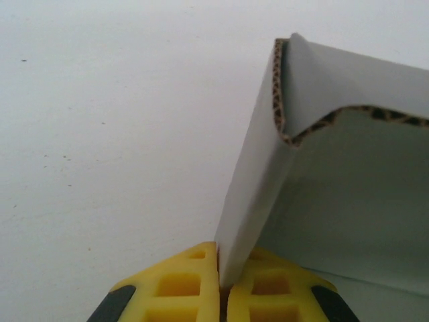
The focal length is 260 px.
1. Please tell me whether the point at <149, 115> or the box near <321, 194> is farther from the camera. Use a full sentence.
Of the point at <149, 115> and the box near <321, 194>, the one sitting further away is the point at <149, 115>.
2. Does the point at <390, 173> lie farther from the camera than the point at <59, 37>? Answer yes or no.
No.
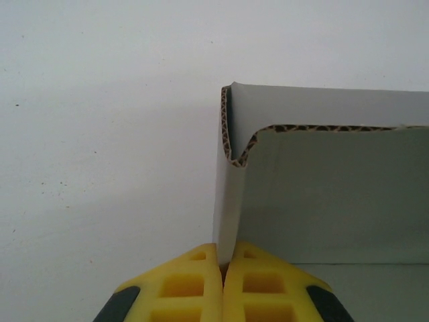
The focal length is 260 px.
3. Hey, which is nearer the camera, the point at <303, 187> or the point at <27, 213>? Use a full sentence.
Comparing how far the point at <303, 187> and the point at <27, 213> are from the camera, the nearer is the point at <303, 187>.
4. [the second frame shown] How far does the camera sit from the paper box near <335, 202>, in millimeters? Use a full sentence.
Seen from the camera, the paper box near <335, 202> lies at a depth of 107 mm.
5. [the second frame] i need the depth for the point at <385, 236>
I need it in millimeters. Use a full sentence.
By my estimate, the point at <385, 236> is 127 mm from the camera.
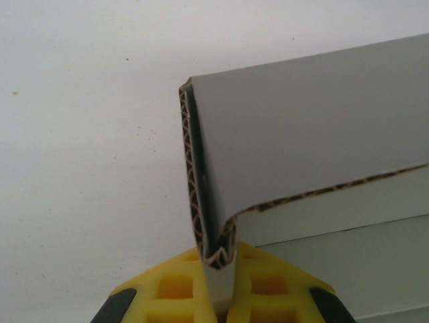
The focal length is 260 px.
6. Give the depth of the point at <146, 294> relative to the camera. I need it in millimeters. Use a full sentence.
The camera sees the point at <146, 294> at a depth of 61 mm.
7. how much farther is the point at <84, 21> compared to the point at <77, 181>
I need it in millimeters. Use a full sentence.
The difference in camera distance, the point at <84, 21> minus the point at <77, 181>, is 56 mm.
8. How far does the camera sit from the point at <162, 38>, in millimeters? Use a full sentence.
The distance from the camera to the point at <162, 38> is 234 mm.
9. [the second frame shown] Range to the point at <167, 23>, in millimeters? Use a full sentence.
Measured from the camera, the point at <167, 23> is 252 mm away.
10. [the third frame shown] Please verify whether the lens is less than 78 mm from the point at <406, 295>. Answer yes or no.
No.
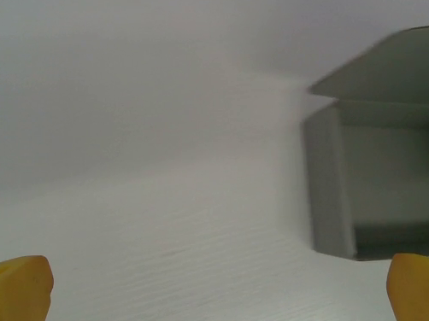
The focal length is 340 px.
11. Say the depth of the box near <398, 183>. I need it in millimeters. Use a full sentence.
The photo places the box near <398, 183> at a depth of 292 mm.
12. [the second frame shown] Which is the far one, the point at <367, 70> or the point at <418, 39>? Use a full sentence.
Between the point at <367, 70> and the point at <418, 39>, the more distant from the lens is the point at <418, 39>.
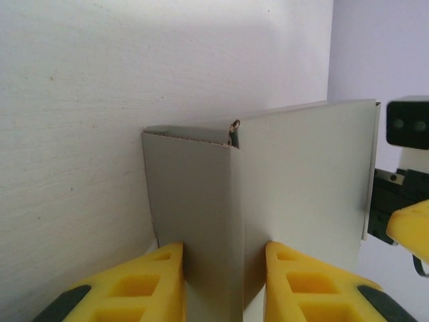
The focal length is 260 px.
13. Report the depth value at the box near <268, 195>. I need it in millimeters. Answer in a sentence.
The distance from the camera to the box near <268, 195> comes out to 84 mm.
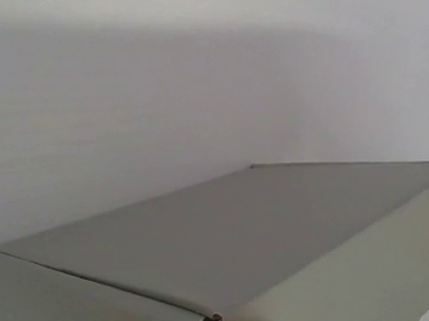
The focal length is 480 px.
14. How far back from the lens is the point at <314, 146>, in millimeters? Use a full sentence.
Measured from the camera, the point at <314, 146> is 295 mm away.
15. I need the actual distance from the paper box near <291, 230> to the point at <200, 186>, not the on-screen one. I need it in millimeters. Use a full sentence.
The actual distance between the paper box near <291, 230> and the point at <200, 186> is close to 86 mm.
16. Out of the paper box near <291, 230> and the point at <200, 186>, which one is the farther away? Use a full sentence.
Between the paper box near <291, 230> and the point at <200, 186>, the greater distance from the camera belongs to the point at <200, 186>.
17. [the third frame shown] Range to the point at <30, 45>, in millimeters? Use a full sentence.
Measured from the camera, the point at <30, 45> is 202 mm away.
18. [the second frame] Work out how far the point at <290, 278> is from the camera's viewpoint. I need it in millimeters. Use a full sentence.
The point at <290, 278> has a depth from the camera of 66 mm.
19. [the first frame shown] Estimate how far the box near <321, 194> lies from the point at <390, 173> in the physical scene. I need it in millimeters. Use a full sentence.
The distance from the point at <390, 173> to the box near <321, 194> is 30 mm.
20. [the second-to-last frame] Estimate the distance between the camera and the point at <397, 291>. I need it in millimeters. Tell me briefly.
The scene depth at the point at <397, 291> is 572 mm.
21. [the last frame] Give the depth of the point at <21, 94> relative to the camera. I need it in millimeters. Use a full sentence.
From where the picture was taken, the point at <21, 94> is about 153 mm away.
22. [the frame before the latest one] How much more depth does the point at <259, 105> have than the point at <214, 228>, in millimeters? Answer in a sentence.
The depth of the point at <259, 105> minus the depth of the point at <214, 228> comes out to 127 mm.
